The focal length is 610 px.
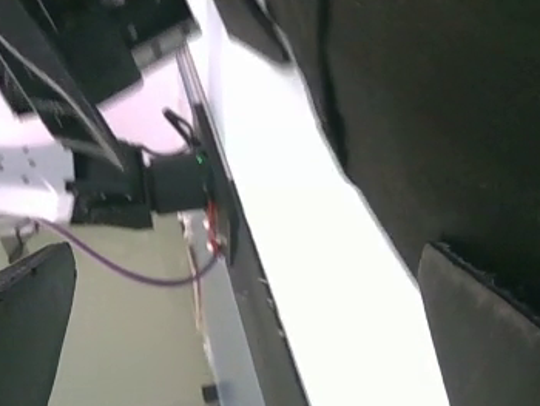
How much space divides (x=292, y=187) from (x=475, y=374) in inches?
9.81

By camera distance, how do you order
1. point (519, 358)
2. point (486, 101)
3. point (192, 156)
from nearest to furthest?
point (519, 358)
point (486, 101)
point (192, 156)

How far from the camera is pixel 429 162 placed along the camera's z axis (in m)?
0.15

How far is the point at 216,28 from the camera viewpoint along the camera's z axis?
1.730 feet

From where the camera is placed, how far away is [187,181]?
23.94 inches

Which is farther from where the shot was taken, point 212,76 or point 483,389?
point 212,76

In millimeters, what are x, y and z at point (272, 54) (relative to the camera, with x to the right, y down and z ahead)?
(1, -76, 307)

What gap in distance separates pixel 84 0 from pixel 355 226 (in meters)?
0.19

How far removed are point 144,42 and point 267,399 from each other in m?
0.32

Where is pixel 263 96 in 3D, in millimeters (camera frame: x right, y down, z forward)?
(-5, -71, 398)

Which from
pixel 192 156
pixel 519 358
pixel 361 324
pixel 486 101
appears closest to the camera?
pixel 519 358

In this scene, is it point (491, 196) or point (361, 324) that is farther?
point (361, 324)

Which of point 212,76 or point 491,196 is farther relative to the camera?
point 212,76

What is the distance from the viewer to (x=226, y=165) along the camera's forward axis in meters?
0.60

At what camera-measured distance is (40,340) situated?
0.414 feet

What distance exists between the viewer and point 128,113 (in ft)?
2.99

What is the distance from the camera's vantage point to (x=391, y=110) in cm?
16.3

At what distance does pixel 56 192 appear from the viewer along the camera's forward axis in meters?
0.55

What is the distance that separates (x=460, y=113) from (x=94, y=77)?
251mm

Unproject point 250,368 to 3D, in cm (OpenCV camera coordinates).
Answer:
(-1.9, 15.6, 58.5)

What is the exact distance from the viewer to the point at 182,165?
61.4 cm

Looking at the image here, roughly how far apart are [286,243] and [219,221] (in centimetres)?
21.6

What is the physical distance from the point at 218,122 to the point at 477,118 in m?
0.48
